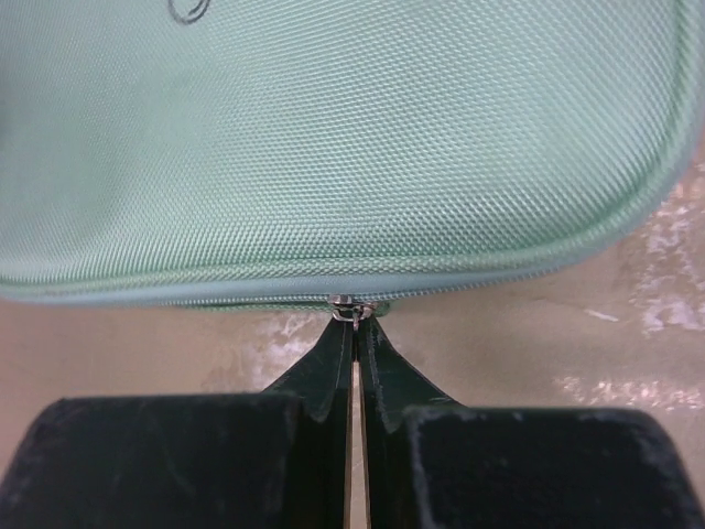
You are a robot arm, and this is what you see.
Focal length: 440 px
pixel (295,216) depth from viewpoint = 11.9 centimeters
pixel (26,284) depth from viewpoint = 13.9 centimeters
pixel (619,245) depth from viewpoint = 17.9 centimeters
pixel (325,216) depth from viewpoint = 11.7 centimeters
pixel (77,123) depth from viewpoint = 15.1 centimeters
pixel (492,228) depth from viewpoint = 10.8 centimeters
